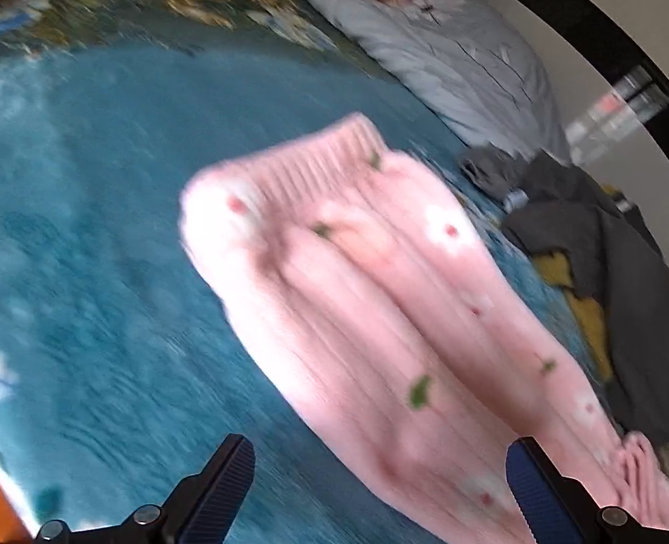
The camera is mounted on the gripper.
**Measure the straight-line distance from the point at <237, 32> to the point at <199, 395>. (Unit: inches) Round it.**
20 inches.

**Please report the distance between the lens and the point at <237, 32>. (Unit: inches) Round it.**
17 inches.

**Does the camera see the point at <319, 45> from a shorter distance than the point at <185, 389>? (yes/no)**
No.

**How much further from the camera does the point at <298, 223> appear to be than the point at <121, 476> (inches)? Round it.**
3 inches.

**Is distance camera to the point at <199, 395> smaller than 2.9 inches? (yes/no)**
No.

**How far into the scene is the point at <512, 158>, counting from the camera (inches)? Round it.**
20 inches.

